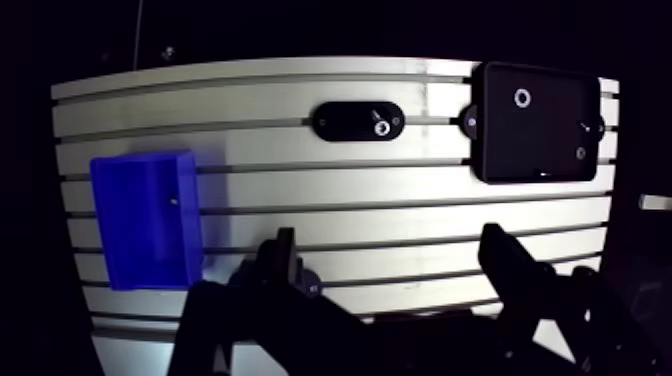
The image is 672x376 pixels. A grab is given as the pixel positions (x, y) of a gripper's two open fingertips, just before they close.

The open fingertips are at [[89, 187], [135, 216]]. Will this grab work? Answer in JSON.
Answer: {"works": true}

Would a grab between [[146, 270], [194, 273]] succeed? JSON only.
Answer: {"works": false, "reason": "finger_hits_object"}

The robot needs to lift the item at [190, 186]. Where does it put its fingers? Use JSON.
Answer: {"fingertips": [[174, 205], [204, 204]]}

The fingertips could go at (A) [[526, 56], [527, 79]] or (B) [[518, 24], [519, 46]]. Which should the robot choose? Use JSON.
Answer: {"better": "A", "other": "misses"}

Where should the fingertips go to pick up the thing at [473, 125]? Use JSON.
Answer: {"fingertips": [[538, 189], [541, 159]]}

